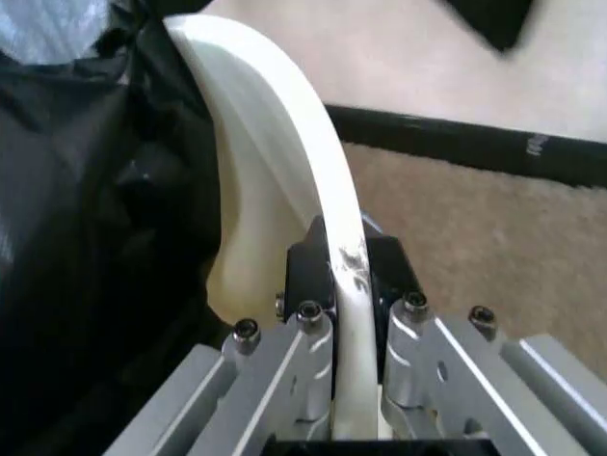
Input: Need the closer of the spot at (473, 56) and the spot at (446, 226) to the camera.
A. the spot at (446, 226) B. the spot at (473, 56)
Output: B
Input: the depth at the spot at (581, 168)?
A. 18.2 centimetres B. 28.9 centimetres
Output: B
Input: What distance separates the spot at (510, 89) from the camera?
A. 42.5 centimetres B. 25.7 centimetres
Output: B
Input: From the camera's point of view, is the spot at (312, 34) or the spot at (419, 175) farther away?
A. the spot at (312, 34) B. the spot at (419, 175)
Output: B
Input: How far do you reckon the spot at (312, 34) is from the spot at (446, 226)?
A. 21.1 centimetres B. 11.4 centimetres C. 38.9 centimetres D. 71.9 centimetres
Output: A
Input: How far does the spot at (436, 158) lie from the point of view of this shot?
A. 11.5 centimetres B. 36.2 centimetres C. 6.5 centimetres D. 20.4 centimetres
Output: B
